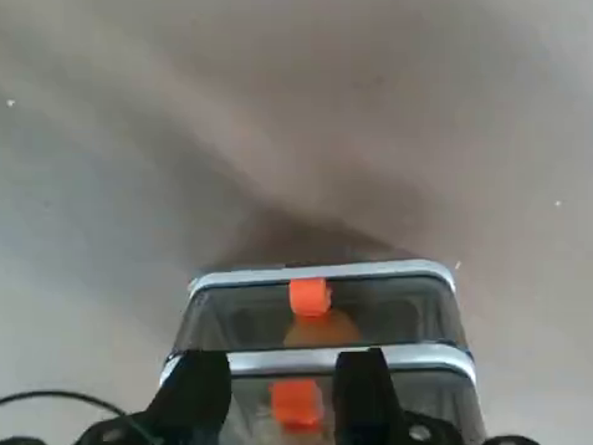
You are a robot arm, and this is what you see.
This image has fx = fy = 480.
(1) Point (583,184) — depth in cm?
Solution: 19.2 cm.
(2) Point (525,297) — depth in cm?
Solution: 23.4 cm.
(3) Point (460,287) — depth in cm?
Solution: 23.4 cm.
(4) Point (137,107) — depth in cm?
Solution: 19.0 cm.
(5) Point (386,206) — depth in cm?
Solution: 20.8 cm.
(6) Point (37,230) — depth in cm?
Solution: 23.5 cm.
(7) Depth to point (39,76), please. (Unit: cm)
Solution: 18.5 cm.
